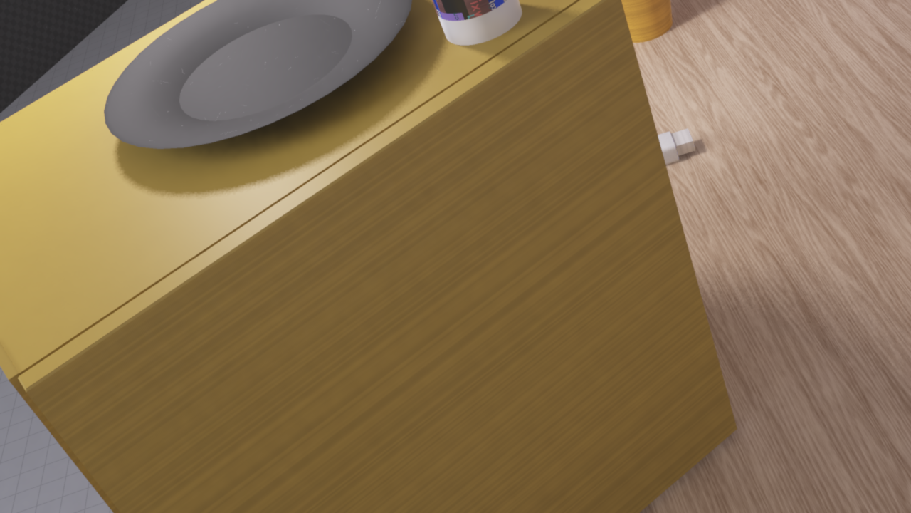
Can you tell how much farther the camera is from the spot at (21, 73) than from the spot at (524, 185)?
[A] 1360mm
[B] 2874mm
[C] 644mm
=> [B] 2874mm
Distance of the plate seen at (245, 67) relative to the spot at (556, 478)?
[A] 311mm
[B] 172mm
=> [A] 311mm
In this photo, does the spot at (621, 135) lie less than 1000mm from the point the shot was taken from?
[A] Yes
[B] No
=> [A] Yes
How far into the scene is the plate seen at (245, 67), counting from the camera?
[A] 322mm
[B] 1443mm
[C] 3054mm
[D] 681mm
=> [D] 681mm
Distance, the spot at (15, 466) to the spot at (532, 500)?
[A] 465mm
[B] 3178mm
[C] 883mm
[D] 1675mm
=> [D] 1675mm
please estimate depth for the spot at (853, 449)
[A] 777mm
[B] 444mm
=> [A] 777mm
